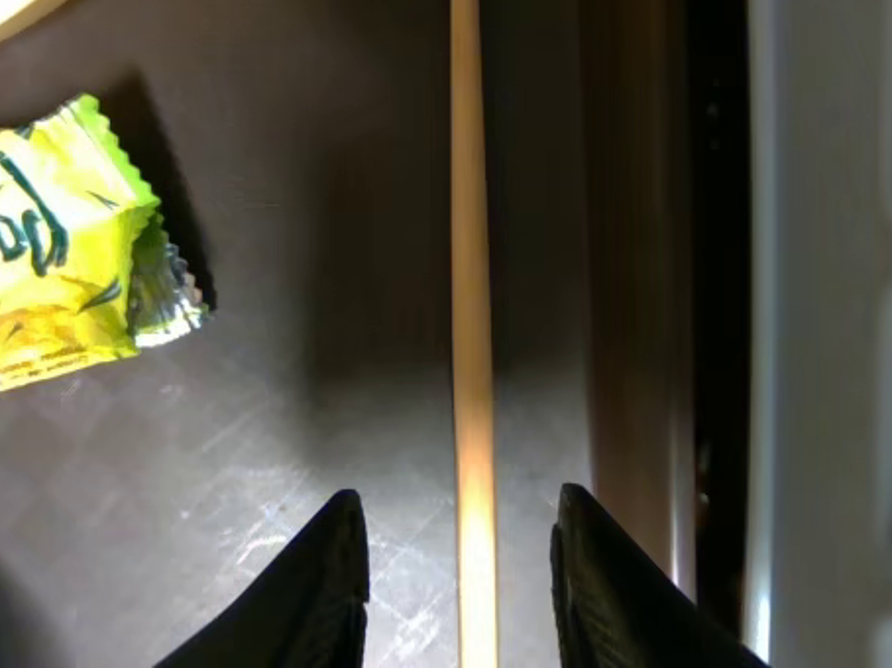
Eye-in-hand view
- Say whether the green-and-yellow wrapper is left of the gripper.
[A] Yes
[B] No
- [A] Yes
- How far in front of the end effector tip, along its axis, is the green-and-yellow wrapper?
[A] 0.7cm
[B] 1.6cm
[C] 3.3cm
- [C] 3.3cm
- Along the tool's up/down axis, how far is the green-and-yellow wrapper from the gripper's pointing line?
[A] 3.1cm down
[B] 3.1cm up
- [B] 3.1cm up
